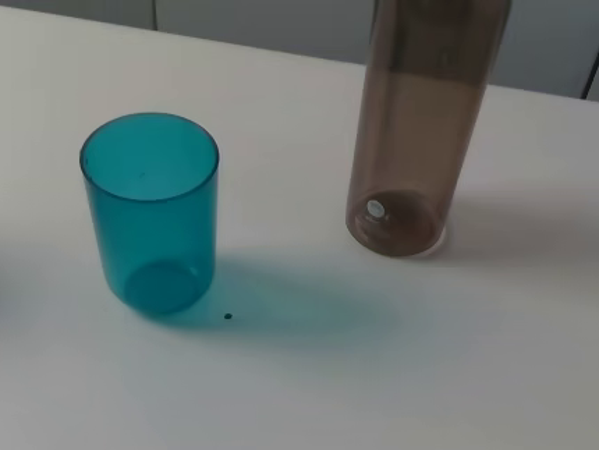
Operator: From the camera's view, is the claim 'the teal cup is not left of the bottle near (422, 120)' mistaken?
Robot: yes
Operator: Calling sorted(objects, key=lambda o: o.y) on pixel coordinates with y pointing down, which is last, the bottle near (422, 120) or the teal cup?
Robot: the teal cup
Operator: Moving sideways, through which edge could the teal cup leave the frame only after the longer trip: left or right?
Robot: right
Operator: For a person standing where the camera is and facing the same way, which hand, left or right, is nearer to the bottle near (422, 120)?
Robot: right
